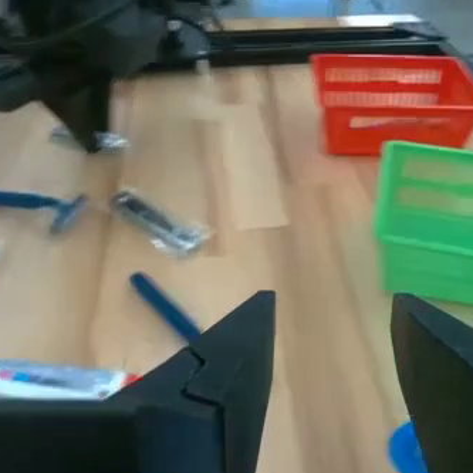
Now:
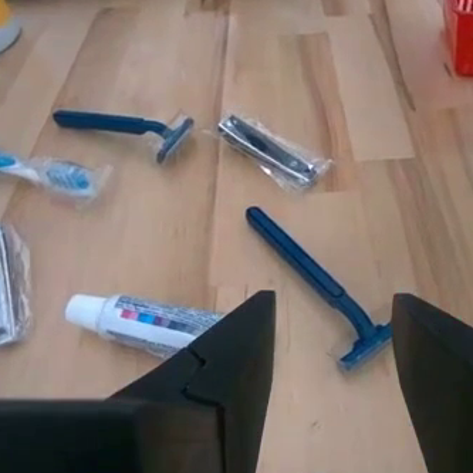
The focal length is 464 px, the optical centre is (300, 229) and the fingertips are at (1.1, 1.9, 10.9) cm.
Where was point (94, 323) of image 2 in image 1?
out of view
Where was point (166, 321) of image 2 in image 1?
[42, 379]
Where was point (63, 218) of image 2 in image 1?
out of view
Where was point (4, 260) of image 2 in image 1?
out of view
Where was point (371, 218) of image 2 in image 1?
[245, 278]
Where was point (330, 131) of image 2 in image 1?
[216, 203]
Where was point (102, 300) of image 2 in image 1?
out of view
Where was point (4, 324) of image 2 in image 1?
out of view
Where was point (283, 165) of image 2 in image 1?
[170, 234]
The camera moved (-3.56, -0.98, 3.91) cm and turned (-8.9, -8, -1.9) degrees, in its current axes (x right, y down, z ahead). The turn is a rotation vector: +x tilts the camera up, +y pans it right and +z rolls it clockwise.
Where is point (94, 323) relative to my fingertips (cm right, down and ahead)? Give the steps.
Match in image 1: out of view, so can't triangulate
Depth ≈ 22.2 cm
Right of the camera = (x - centre x) × depth / focal length = (94 - 300) × 22.2 / 464 = -9.9 cm
Down from the camera = (y - centre y) × depth / focal length = (323 - 229) × 22.2 / 464 = 4.5 cm
From the fingertips = (right, down, depth) - fingertips = (-9.9, 4.5, 22.2) - (1.1, 1.9, 10.9) = (-11.0, 2.6, 11.3) cm
Between the fingers? no
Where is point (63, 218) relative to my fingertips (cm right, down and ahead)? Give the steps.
Match in image 1: out of view, so can't triangulate
Depth ≈ 29.0 cm
Right of the camera = (x - centre x) × depth / focal length = (63 - 300) × 29.0 / 464 = -14.8 cm
Down from the camera = (y - centre y) × depth / focal length = (218 - 229) × 29.0 / 464 = -0.7 cm
From the fingertips = (right, down, depth) - fingertips = (-14.8, -0.7, 29.0) - (1.1, 1.9, 10.9) = (-15.9, -2.6, 18.1) cm
Between the fingers? no
